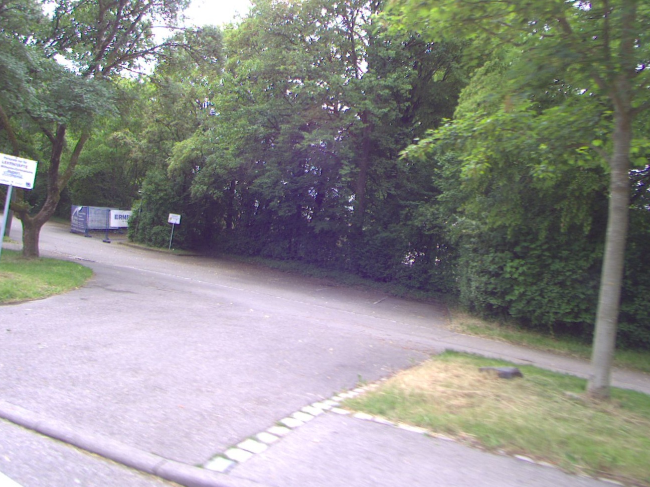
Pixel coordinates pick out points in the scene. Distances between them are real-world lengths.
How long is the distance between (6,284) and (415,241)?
1615 cm

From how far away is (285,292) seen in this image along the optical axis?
16.4 m

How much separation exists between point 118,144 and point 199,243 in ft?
34.0

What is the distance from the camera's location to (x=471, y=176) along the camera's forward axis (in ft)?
30.5

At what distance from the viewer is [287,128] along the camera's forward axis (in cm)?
1899

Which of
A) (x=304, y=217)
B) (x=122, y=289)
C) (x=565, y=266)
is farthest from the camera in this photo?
(x=304, y=217)

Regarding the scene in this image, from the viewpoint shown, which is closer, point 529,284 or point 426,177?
point 529,284

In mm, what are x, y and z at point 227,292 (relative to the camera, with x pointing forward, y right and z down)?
(13781, -2757, 1314)

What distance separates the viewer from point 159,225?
2894 centimetres

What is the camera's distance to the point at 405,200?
24.3 m

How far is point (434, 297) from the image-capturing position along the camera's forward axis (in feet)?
67.3

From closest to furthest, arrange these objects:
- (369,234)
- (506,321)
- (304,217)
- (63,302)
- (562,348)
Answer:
1. (63,302)
2. (562,348)
3. (506,321)
4. (369,234)
5. (304,217)

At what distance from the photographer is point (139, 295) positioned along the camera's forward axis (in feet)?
33.0

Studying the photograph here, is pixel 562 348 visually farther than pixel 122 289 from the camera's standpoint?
Yes

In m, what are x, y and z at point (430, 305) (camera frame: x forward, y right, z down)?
(19.58, 4.14, 2.35)

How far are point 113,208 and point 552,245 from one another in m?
33.0

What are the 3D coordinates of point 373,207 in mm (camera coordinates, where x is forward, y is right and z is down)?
(23979, 2329, -1658)

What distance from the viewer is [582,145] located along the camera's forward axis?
727 cm

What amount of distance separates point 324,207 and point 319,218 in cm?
67

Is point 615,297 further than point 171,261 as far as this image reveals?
No

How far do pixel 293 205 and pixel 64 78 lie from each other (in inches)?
589

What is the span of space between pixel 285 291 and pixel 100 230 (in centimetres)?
2527

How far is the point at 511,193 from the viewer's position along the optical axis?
41.2 ft
